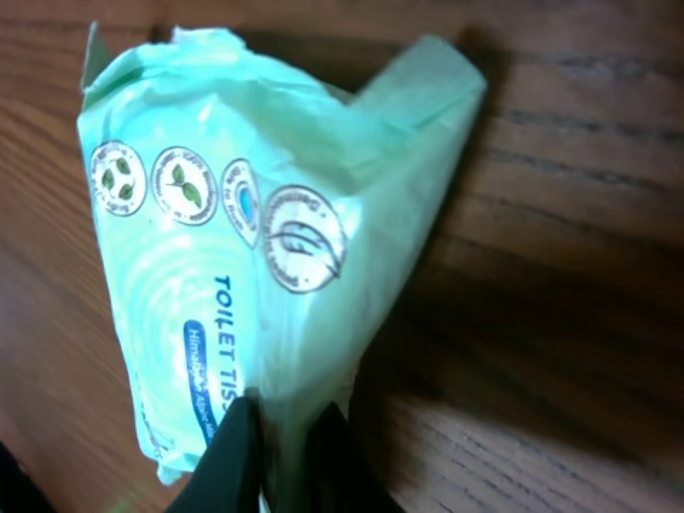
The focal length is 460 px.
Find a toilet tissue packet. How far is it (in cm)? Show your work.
Pixel: (261, 285)
Edge pixels: (268, 442), (283, 63)
Apparent span = sqrt((283 - 268)^2 + (442 - 63)^2) = 379 px
Physical span: about 6.3 cm
Distance from the camera = focal length * physical span / apparent span = 460 * 6.3 / 379 = 7.6 cm
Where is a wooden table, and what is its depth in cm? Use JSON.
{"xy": [589, 355], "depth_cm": 7.2}
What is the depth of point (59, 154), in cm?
15.0
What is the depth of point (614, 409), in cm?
7.3
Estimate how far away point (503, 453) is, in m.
0.089
